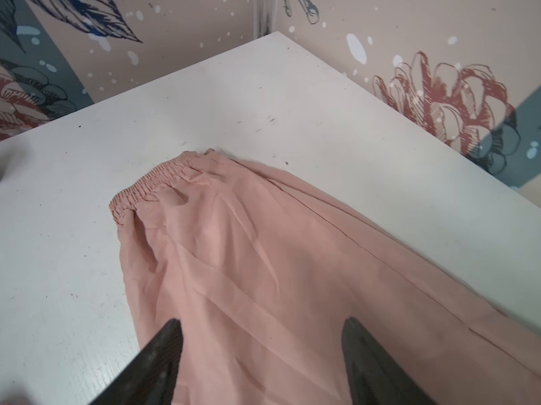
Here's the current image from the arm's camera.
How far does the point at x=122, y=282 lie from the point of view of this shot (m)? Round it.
0.27 m

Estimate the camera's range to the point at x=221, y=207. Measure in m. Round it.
0.26 m

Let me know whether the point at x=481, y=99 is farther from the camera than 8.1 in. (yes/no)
yes

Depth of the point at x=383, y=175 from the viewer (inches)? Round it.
15 in

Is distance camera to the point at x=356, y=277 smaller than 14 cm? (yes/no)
no

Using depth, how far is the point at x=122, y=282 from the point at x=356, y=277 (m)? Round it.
0.28 m

